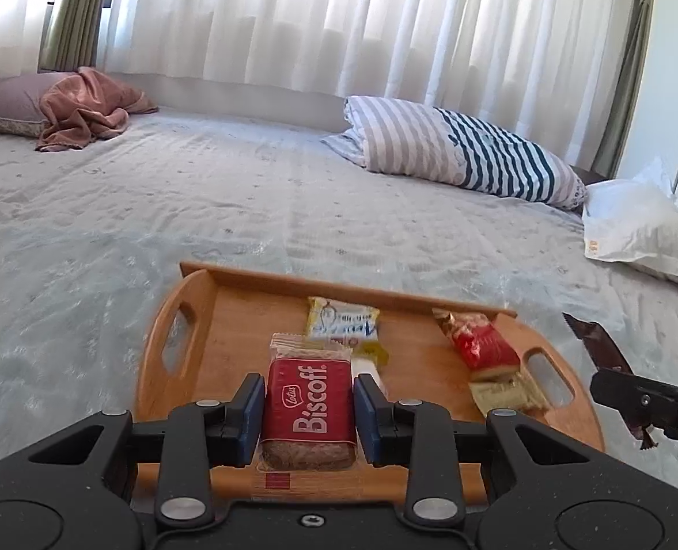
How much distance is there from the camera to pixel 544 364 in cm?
38.9

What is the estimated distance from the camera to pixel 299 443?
0.130 meters

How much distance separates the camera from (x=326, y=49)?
1453 mm

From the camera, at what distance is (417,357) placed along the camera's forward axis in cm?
37.9

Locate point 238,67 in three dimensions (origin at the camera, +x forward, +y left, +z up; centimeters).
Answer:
(144.0, 36.3, 77.7)

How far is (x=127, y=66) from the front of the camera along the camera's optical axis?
4.488 ft

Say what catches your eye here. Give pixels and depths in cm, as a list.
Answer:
- flat gold sachet [504,395]: 33.2 cm
- crinkly red pouch [478,343]: 36.7 cm
- Biscoff packet [308,400]: 13.9 cm
- wooden tray [177,354]: 29.9 cm
- glossy yellow-and-white wrapper [344,319]: 37.8 cm

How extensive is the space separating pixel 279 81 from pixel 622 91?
5.060 ft

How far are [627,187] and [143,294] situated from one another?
1.468 m

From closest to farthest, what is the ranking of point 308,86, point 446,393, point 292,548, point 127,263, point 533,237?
point 292,548 < point 446,393 < point 127,263 < point 533,237 < point 308,86

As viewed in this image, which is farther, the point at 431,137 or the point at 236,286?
the point at 431,137

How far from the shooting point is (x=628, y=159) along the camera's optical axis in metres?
1.505

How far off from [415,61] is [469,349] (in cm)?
144.8

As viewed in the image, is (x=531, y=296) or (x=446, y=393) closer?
(x=446, y=393)

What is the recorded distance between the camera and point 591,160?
5.641 feet

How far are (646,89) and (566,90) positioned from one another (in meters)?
0.385

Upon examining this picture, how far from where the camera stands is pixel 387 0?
1375mm

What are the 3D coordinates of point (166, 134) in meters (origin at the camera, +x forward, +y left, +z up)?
(1.037, 0.454, 0.377)
